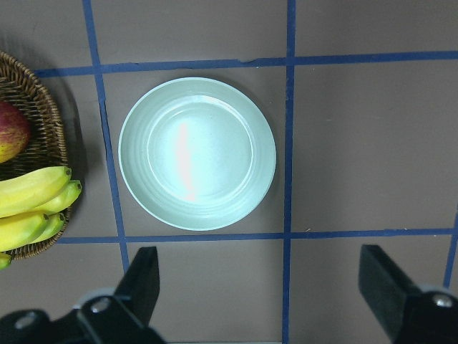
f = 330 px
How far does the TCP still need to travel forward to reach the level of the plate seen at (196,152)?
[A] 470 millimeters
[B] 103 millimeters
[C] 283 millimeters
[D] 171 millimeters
[C] 283 millimeters

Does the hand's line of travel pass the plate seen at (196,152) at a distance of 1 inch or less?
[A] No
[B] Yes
[A] No

